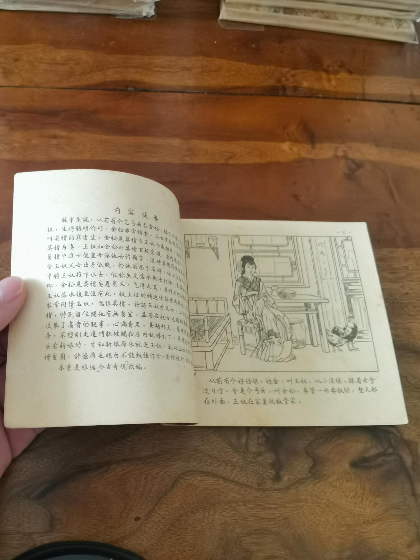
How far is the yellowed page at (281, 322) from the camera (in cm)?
25.4
